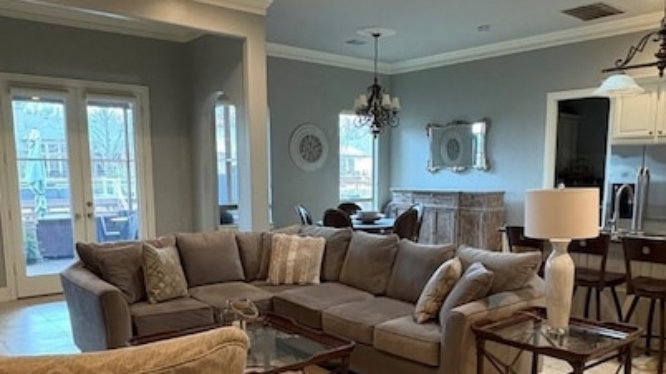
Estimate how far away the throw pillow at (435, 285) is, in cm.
332.4
